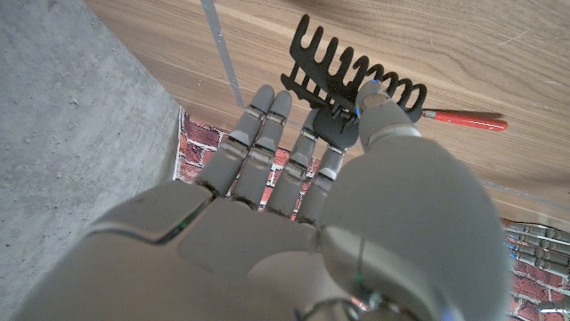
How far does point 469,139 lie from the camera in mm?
352

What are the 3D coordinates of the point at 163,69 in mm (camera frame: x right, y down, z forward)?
(-274, -199, 433)

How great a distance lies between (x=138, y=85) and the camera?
0.448 meters

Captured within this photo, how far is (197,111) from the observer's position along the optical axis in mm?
630

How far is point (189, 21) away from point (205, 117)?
1.361ft

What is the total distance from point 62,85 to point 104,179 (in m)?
0.195

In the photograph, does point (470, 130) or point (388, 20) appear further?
point (470, 130)

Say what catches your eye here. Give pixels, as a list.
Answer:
- clip (346, 76)

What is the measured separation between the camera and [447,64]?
228 millimetres

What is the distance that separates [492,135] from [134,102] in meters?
0.704

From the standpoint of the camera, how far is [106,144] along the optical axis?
412 mm

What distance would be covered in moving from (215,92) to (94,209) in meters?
0.353

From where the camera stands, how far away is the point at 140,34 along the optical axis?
0.341 m

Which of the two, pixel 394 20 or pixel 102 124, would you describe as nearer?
pixel 394 20

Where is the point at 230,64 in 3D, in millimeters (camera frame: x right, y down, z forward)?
(-103, -167, 348)

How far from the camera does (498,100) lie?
25.4 centimetres

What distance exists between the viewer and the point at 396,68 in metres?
0.253

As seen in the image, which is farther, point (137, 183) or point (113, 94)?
point (137, 183)
